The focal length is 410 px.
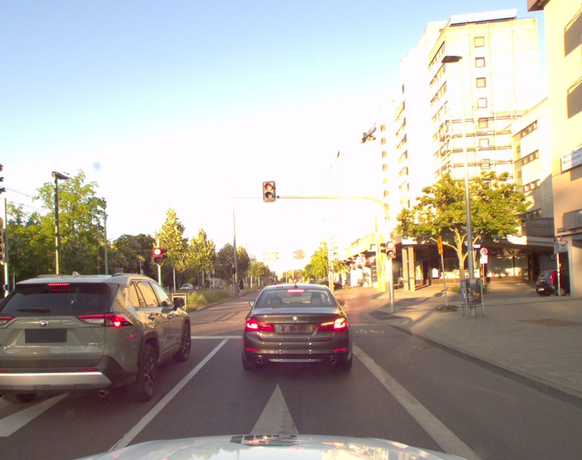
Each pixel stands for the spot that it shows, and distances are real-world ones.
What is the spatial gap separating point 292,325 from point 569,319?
9.12 metres

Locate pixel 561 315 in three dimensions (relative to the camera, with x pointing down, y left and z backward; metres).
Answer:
(2.55, -7.95, -12.53)

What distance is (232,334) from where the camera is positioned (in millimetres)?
11459

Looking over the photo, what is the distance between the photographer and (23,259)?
28.2 meters

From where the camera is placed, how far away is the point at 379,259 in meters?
46.3

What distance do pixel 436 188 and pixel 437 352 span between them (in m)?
28.4

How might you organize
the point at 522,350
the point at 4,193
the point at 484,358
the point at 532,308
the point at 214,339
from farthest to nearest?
1. the point at 532,308
2. the point at 214,339
3. the point at 4,193
4. the point at 522,350
5. the point at 484,358

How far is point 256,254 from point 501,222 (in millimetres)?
50086

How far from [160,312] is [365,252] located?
5289cm

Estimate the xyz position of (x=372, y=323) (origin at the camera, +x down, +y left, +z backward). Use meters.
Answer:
(3.28, -2.80, -14.25)

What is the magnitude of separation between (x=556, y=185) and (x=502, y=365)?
17.3m

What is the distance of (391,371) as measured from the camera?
261 inches

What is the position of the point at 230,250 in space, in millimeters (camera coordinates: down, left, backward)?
(2766, 8120, -53136)

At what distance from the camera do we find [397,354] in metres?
8.21

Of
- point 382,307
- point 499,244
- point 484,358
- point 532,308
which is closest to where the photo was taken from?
point 484,358

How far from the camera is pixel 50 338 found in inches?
158

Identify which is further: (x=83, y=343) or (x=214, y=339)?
(x=214, y=339)

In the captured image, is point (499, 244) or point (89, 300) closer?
point (89, 300)

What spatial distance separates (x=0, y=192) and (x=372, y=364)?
8.38m

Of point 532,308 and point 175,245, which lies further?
point 175,245

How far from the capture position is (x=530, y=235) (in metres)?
44.0

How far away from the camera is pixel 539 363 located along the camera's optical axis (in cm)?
651

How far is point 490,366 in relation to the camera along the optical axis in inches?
267
